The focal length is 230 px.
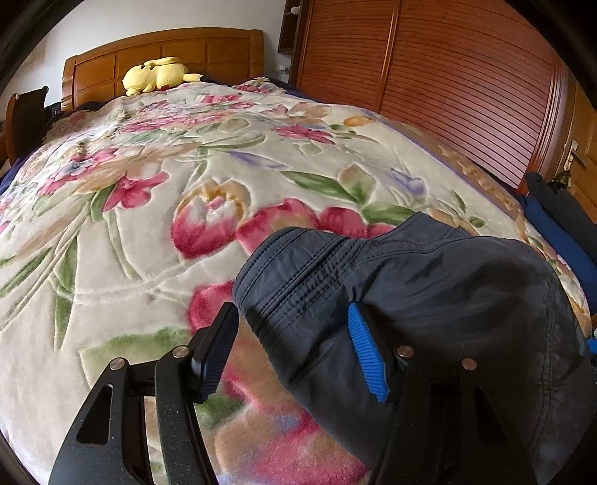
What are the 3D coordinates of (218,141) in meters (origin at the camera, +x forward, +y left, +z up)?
(0.358, 0.131, 0.194)

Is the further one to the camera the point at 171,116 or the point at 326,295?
the point at 171,116

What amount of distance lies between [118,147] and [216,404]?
1.699 ft

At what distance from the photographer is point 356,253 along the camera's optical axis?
13.9 cm

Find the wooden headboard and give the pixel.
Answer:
(168, 49)

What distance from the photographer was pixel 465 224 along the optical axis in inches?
11.10

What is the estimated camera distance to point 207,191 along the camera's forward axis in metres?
0.240

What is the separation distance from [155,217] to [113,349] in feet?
0.449

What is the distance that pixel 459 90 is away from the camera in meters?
0.452

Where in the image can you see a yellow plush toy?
[155, 75]

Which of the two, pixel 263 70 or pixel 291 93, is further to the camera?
pixel 263 70

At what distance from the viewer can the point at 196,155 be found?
12.23 inches

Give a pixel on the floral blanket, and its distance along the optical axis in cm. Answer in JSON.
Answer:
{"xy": [130, 243], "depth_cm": 17.1}

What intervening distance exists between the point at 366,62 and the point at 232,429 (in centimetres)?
113.4

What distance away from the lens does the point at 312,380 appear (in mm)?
107

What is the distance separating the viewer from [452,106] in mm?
507

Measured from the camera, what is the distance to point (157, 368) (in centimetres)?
6.3

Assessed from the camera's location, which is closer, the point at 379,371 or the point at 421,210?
the point at 379,371

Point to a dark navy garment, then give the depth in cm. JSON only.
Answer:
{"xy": [428, 291], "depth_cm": 11.8}

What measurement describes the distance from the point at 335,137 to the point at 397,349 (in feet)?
1.568

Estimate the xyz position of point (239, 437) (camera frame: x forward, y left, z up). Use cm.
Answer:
(8.6, 2.7, -9.4)
